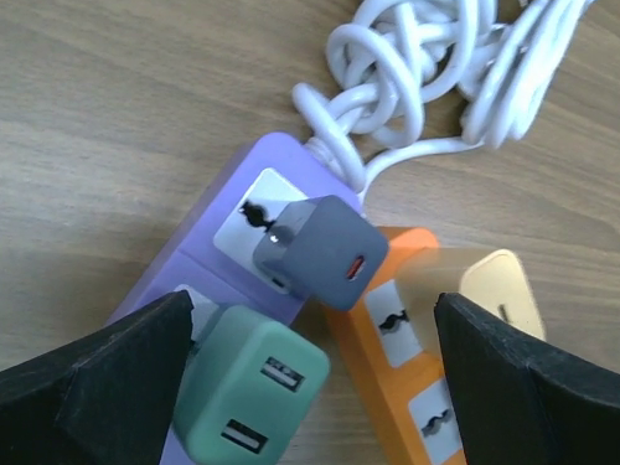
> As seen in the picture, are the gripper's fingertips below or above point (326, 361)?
In the picture, the gripper's fingertips are above point (326, 361).
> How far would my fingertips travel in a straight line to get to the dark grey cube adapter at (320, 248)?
Estimated at 1.8 cm.
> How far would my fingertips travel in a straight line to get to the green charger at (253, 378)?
Estimated at 3.2 cm.
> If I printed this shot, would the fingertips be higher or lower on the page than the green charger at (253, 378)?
The fingertips are higher in the shot.
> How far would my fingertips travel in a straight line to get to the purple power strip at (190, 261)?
Estimated at 4.1 cm.
